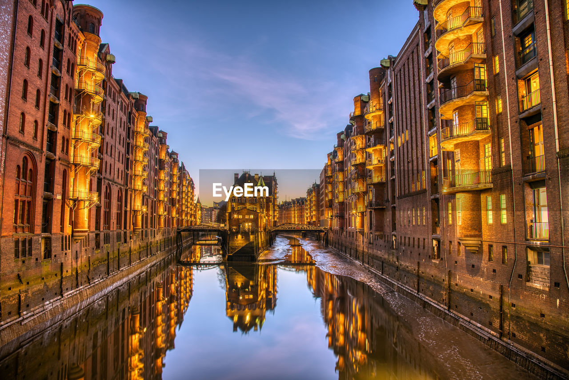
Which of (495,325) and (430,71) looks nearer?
(495,325)

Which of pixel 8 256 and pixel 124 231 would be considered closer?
pixel 8 256

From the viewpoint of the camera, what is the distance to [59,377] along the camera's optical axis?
14.7 metres

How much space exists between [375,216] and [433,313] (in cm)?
1675

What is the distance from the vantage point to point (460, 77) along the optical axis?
1941 centimetres

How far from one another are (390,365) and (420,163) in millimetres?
16366

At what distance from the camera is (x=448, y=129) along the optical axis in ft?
65.3

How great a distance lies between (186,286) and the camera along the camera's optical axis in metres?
37.7

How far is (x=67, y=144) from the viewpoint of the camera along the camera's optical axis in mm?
26656

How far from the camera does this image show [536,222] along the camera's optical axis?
567 inches

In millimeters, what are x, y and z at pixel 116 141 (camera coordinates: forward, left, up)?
(40938, 20280, 5856)

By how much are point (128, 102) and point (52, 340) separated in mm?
35331

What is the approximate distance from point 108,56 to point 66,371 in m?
30.7

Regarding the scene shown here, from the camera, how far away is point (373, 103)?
40156 millimetres

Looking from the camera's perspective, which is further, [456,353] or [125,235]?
[125,235]

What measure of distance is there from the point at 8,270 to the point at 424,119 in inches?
1119

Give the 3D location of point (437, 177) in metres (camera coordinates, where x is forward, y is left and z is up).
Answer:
(24.66, -11.15, 0.91)

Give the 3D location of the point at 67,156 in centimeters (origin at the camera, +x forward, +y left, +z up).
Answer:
(2664, 1704, 266)

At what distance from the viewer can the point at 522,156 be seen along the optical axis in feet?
49.8

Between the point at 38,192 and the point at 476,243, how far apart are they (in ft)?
87.5

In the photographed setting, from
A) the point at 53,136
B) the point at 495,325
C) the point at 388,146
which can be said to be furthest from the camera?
the point at 388,146

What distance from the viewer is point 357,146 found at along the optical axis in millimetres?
49688

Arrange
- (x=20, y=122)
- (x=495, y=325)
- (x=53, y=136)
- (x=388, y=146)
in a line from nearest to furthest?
(x=495, y=325)
(x=20, y=122)
(x=53, y=136)
(x=388, y=146)
